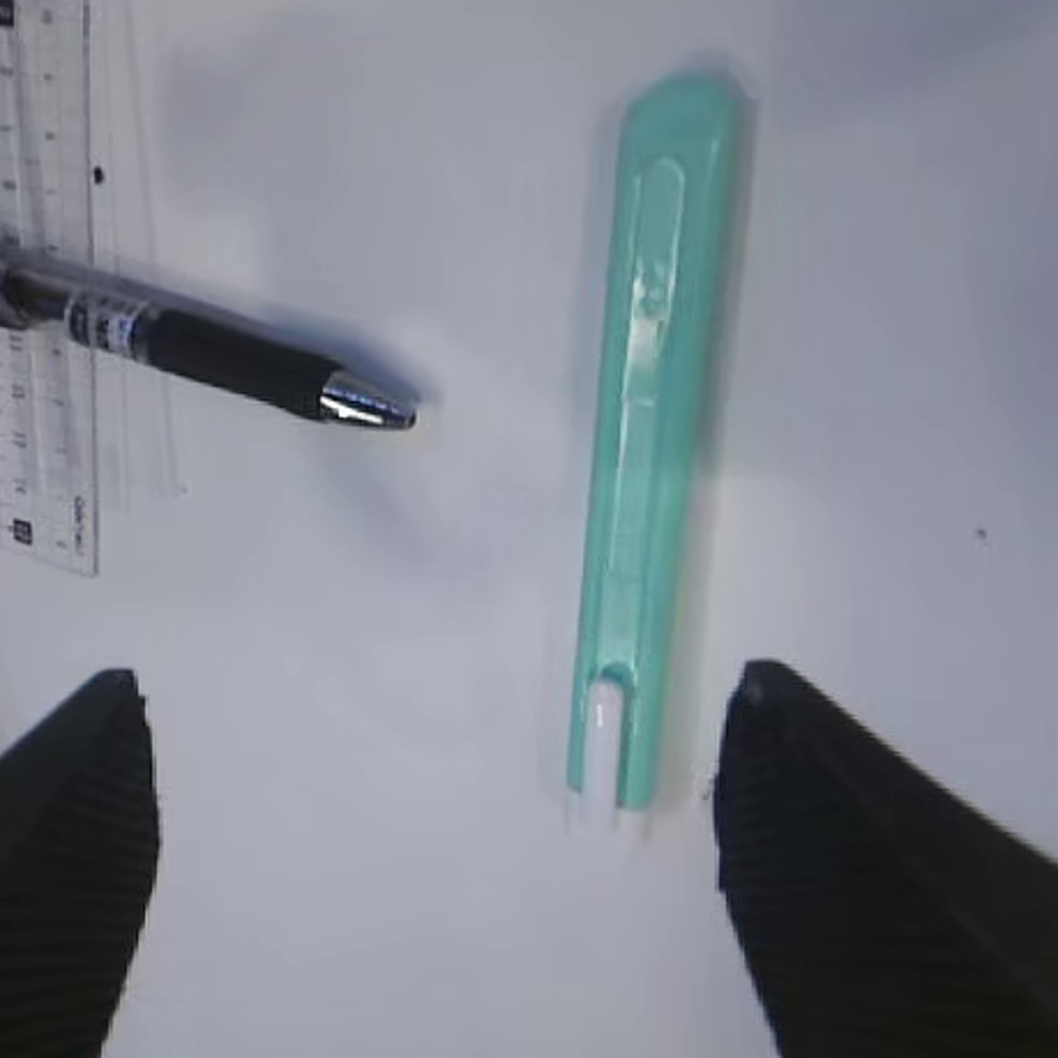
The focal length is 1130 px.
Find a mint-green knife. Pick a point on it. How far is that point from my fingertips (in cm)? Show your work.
Where the fingertips would meet: at (427, 698), depth: about 12.1 cm
Mint-green knife: at (655, 427), depth: about 17.3 cm
Ahead = object depth - fingertip depth = 17.3 - 12.1 = 5.2 cm
Right of the fingertips: about 3.4 cm
Down from the fingertips: about -3.1 cm
Straight-line distance = sqrt(ahead^2 + right^2 + down^2) = sqrt(5.2^2 + 3.4^2 + (-3.1)^2) = 6.9 cm
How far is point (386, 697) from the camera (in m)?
0.233
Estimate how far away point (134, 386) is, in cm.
23.6
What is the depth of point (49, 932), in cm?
9.1
